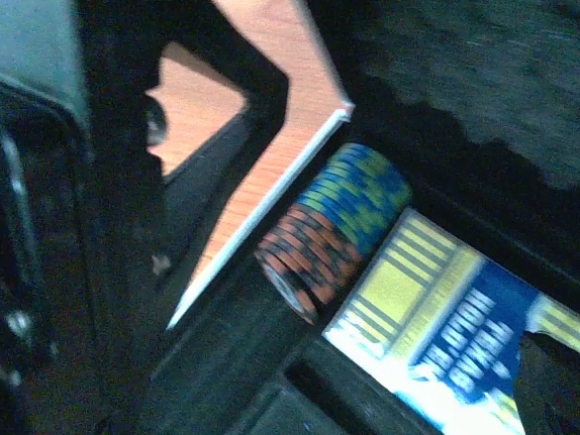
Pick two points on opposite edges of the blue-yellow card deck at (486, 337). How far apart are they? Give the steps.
Real size ≈ 6.4 cm
Edges: (430, 422), (523, 282)
Size in pixels = √((523 - 430)² + (422 - 282)²) = 168 px
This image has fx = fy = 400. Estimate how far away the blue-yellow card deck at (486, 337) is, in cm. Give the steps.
Depth = focal length × real size / size in pixels = 400 × 6.4 / 168 = 15.2 cm
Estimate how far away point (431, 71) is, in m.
0.138
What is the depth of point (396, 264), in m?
0.159
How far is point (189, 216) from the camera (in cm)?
7.6
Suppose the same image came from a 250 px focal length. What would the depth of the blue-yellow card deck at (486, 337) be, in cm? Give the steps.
Depth = focal length × real size / size in pixels = 250 × 6.4 / 168 = 9.5 cm
